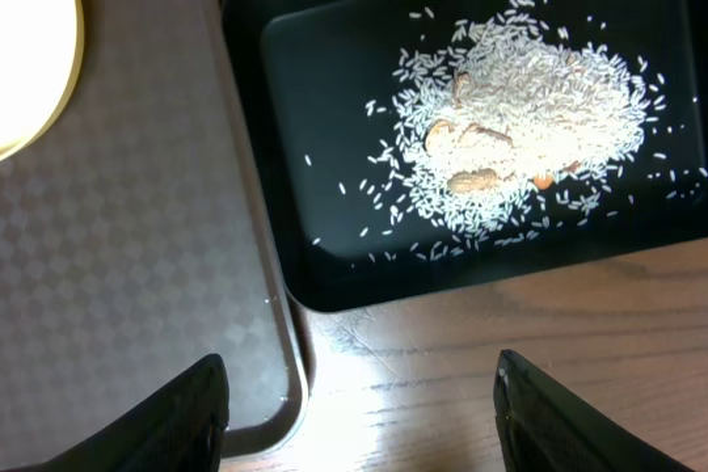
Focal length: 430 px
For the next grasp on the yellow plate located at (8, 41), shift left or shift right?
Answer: left
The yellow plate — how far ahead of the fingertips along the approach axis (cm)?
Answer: 21.7
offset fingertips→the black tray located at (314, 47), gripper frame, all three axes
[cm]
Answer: left by 2.5; up by 6.7; forward by 20.9
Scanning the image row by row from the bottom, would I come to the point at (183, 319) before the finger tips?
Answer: no
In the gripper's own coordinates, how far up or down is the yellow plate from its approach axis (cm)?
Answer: up by 7.1
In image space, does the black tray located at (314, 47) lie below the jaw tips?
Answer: no
